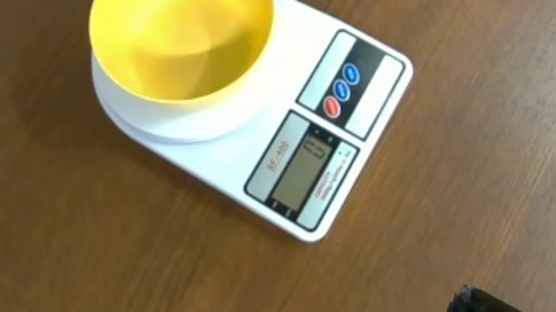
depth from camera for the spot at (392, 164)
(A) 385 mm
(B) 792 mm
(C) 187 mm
A
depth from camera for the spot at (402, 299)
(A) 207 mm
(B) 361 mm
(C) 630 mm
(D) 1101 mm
B
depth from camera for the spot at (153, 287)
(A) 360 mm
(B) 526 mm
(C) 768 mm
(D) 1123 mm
A
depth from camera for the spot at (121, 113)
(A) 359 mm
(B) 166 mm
A
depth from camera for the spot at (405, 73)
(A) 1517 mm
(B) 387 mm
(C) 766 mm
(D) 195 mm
B
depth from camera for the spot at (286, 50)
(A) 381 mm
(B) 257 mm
A
